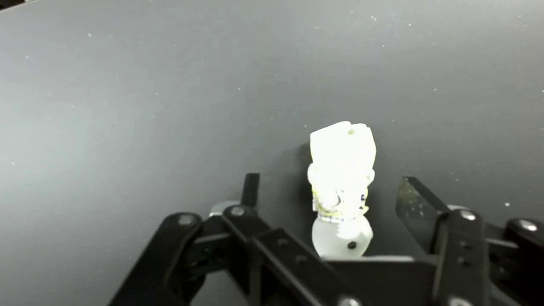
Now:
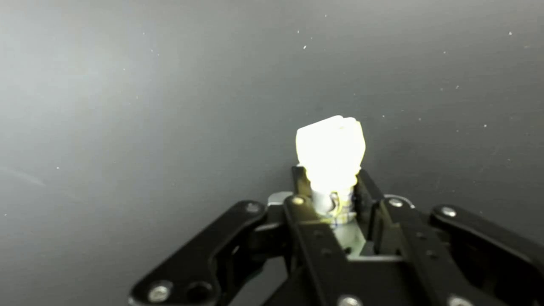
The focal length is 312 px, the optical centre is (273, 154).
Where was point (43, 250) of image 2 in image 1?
out of view
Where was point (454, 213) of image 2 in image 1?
on the gripper
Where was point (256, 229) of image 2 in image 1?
on the gripper
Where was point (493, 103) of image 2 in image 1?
out of view
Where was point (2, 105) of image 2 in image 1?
out of view
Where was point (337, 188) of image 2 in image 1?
moved
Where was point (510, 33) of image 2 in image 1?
out of view
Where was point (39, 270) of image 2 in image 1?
out of view
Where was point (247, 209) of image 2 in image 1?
on the gripper
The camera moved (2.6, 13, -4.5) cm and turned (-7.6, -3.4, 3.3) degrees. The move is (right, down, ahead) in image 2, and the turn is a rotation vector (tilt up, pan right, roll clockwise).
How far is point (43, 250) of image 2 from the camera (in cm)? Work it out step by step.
Same point in image 1: out of view, so can't triangulate
Estimated depth ≈ 28.9 cm
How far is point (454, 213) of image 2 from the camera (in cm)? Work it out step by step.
Same point in image 1: it moves with the camera, so can't triangulate
Estimated depth ≈ 11.9 cm
